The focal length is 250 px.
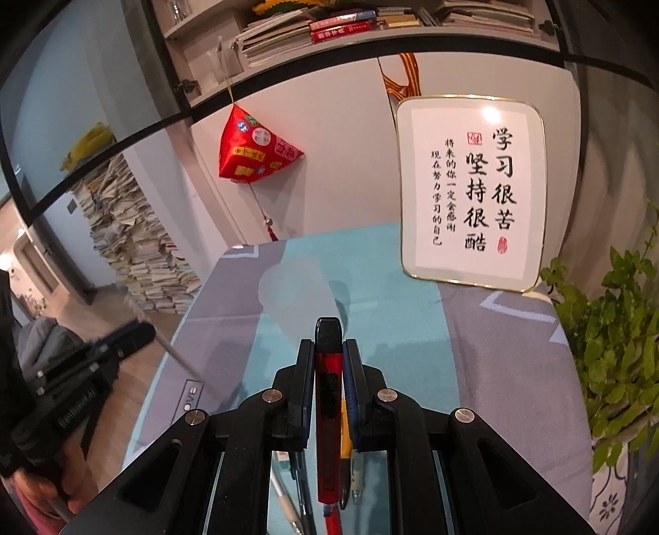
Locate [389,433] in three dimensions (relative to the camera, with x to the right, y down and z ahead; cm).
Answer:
(1.9, 4.6, 6.6)

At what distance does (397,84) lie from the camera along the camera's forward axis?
15.94 inches

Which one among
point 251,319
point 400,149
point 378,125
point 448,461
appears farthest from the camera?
point 378,125

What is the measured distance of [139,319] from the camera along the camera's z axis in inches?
6.10

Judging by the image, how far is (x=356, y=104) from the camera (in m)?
0.46

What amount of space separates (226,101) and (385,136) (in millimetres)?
413

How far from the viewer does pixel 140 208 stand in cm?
79.5

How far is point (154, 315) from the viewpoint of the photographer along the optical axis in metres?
1.37

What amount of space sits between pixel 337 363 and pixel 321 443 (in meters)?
0.04

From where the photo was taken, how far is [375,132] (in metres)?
0.50

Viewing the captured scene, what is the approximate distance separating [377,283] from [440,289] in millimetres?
87

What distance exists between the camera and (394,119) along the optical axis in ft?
1.54

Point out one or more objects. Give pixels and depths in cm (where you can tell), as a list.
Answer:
- framed calligraphy board [470,194]: 25.7 cm
- potted plant [618,338]
- red utility knife [328,383]: 10.9 cm
- frosted plastic cup [295,288]

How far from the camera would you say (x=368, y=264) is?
1.256 ft

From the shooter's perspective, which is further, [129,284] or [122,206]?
[129,284]

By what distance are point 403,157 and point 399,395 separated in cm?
29.2

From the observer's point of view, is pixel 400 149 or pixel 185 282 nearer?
pixel 400 149

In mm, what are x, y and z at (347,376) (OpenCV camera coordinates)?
(8, 37, 93)
